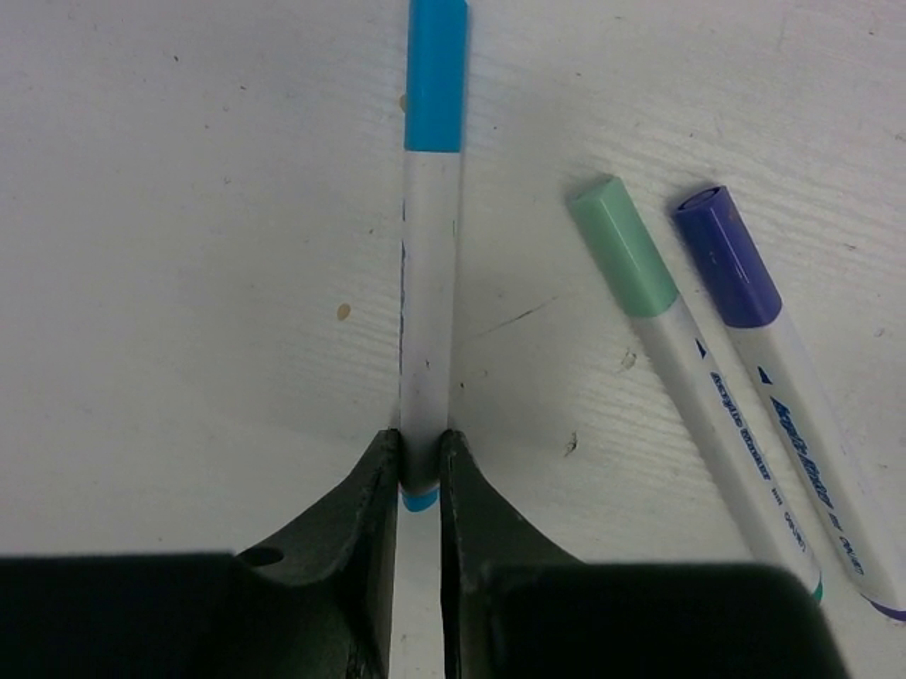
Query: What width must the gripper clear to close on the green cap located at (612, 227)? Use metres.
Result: 0.012 m.
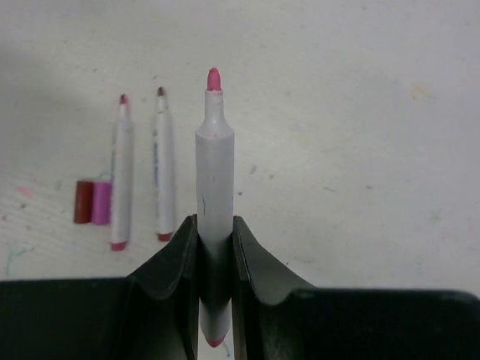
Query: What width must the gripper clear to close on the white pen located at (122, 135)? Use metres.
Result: 0.015 m.
